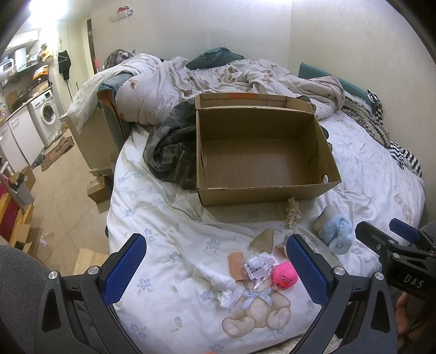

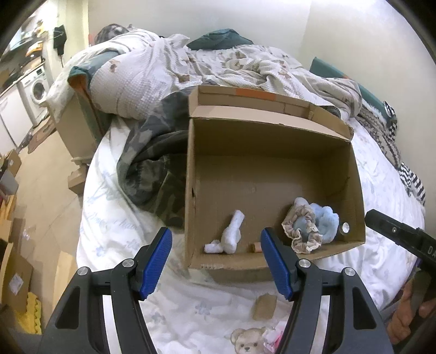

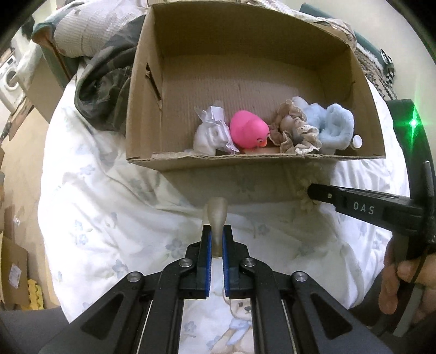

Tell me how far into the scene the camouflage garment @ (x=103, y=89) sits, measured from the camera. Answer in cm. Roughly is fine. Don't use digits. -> Seventeen centimetres.
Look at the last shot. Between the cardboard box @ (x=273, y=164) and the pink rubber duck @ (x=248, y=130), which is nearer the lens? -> The pink rubber duck.
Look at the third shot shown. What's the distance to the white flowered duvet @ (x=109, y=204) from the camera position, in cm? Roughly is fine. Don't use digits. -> Fifteen centimetres.
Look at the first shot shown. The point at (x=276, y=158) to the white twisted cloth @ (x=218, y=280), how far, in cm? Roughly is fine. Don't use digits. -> Thirty-one centimetres.
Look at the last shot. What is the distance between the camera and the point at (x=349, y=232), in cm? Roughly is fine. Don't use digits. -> Nineteen centimetres.
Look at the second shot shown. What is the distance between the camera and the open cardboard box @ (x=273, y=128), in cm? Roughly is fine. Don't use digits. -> Twenty-two centimetres.
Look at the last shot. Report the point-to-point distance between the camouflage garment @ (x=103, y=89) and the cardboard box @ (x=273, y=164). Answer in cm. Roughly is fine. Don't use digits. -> Twenty-six centimetres.
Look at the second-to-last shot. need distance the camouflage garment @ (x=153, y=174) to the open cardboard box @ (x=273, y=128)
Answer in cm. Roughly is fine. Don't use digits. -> Twenty centimetres.
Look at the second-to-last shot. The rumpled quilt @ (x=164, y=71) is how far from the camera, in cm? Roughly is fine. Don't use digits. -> Forty-four centimetres.
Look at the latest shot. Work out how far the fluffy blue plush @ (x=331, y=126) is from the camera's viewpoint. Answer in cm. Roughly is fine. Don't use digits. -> Fifteen centimetres.
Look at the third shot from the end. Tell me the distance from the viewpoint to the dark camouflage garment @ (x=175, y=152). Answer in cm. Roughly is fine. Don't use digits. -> Thirty-eight centimetres.
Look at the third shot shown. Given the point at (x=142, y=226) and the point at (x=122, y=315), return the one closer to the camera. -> The point at (x=122, y=315).
